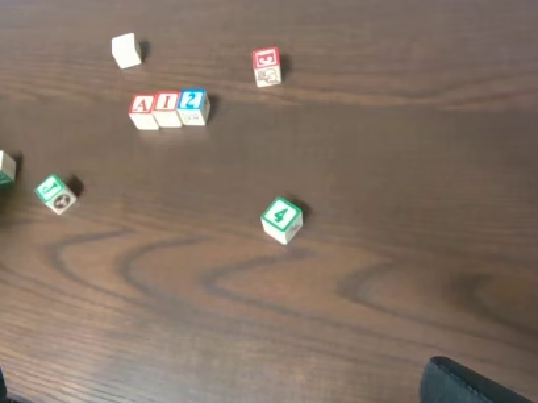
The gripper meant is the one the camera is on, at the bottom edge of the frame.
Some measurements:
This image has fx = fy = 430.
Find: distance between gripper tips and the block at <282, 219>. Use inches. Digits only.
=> 13.0
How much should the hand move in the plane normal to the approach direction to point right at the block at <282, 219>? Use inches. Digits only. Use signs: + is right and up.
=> [2.8, -3.4]
